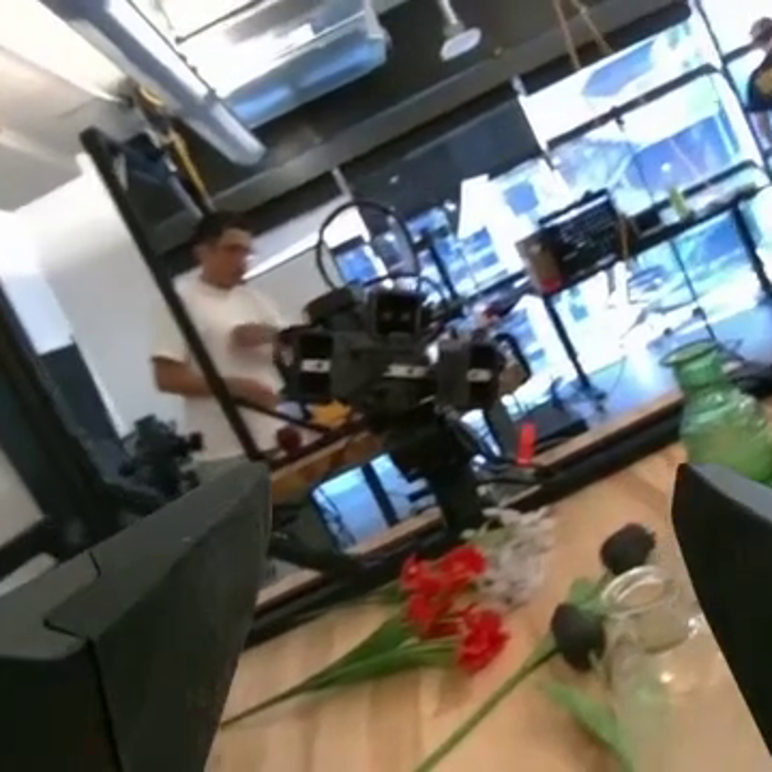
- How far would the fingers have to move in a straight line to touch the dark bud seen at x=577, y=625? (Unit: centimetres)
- 39.3 cm
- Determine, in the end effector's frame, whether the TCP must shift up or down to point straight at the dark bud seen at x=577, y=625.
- down
